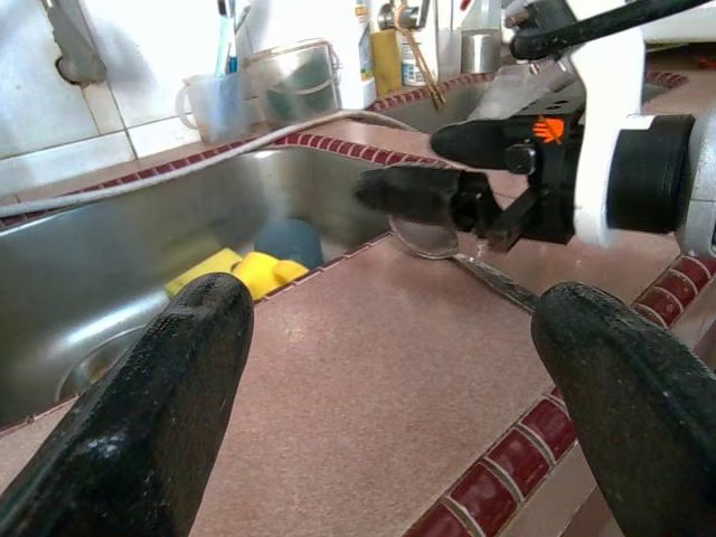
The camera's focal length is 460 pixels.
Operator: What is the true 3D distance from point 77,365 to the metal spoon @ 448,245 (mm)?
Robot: approximately 368 mm
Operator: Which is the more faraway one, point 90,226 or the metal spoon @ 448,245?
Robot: point 90,226
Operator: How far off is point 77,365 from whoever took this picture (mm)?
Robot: approximately 422 mm
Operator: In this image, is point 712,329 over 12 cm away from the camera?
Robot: yes
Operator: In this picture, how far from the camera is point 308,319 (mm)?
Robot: approximately 232 mm
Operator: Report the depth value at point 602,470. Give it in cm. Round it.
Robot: approximately 8 cm
